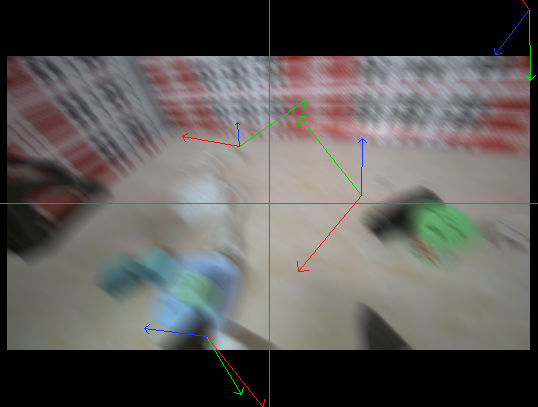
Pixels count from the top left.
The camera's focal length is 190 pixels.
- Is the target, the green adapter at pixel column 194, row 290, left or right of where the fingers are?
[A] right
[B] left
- B
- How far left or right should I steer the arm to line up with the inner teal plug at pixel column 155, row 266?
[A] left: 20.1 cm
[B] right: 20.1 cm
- A
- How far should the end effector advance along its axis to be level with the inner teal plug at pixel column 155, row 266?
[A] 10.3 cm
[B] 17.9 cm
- B
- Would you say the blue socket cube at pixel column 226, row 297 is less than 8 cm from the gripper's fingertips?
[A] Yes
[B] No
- B
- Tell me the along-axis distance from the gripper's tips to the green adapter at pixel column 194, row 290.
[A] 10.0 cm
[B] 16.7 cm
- A
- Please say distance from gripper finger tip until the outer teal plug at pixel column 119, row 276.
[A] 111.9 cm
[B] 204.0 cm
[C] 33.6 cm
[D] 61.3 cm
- C
